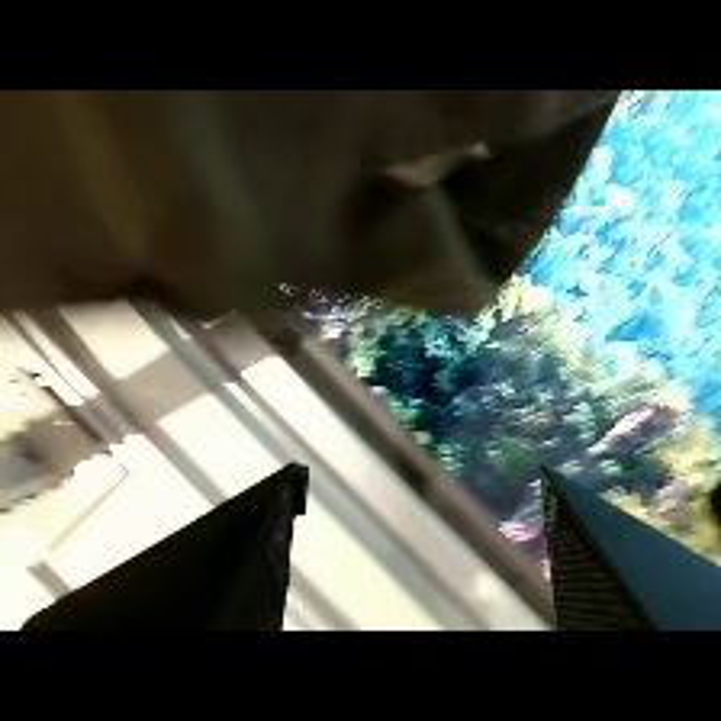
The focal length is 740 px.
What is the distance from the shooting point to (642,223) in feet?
1.61

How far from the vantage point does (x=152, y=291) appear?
482 mm

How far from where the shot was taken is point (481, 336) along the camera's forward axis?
0.51 m

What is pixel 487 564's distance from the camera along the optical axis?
49.6cm

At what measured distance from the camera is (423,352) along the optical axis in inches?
20.12

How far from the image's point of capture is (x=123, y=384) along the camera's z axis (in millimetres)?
487

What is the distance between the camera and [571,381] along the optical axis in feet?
1.66

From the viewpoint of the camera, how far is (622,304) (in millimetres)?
500

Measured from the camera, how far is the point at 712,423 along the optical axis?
49.9 centimetres

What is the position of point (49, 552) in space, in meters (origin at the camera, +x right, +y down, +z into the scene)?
(-0.178, 0.102, 0.498)

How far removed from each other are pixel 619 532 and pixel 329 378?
0.36 meters

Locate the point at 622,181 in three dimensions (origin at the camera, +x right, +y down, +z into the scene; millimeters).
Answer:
(204, -144, 486)

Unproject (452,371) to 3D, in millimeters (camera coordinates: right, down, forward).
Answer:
(96, -20, 511)

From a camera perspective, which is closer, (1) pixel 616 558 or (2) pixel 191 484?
(1) pixel 616 558

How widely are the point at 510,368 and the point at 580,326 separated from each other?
5.5 cm

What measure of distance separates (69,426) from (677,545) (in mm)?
421

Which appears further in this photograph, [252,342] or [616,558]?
[252,342]

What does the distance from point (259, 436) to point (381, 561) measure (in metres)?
0.12

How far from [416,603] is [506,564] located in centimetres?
6.6

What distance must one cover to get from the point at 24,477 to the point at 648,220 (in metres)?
0.44
